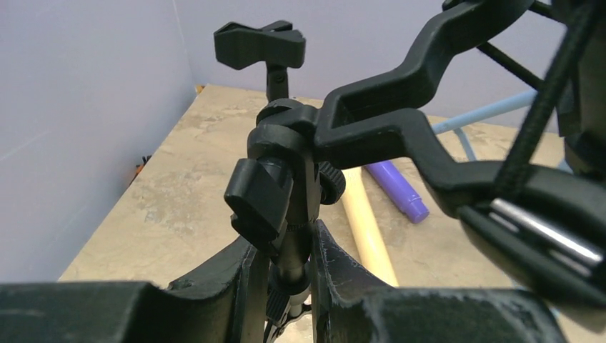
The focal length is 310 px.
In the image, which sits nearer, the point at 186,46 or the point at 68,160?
the point at 68,160

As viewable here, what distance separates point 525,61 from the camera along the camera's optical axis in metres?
0.49

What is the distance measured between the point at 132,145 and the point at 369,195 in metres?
0.36

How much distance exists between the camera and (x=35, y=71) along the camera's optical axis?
306mm

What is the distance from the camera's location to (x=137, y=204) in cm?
41.8

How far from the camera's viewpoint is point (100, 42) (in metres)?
0.38

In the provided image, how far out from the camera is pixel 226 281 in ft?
0.23

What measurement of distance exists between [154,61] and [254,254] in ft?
1.64

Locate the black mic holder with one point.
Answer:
(284, 143)

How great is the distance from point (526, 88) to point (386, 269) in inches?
16.54

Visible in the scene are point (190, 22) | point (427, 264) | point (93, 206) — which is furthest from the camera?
point (190, 22)

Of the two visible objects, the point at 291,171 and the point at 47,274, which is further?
the point at 47,274

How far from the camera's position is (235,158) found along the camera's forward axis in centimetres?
48.3

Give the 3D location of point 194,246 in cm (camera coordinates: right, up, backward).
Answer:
(-13.9, -9.1, -37.8)

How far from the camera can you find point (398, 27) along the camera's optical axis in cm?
48.8

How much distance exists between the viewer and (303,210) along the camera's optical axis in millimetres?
97

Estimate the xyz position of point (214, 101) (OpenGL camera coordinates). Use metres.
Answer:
(-0.178, 0.137, -0.588)

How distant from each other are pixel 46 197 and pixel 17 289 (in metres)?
0.40
